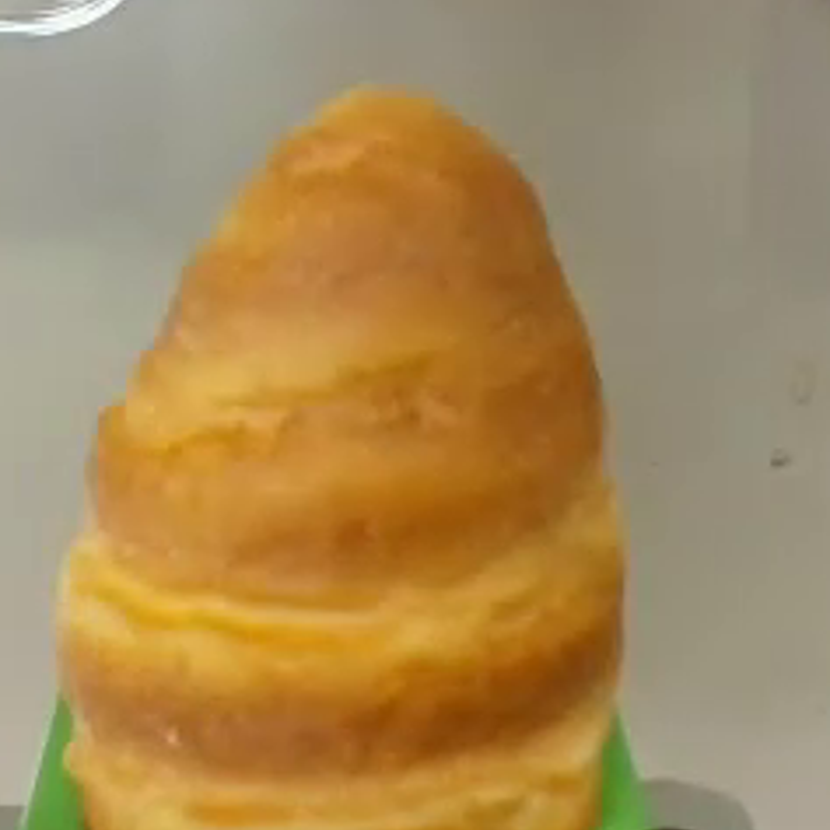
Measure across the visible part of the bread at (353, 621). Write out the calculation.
Physical size ≈ 5.0 cm
Edges: (61, 621), (621, 621)
Apparent size = 621 - 61 = 560 px
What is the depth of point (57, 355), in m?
0.32
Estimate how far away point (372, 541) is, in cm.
10.0
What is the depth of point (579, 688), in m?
0.11
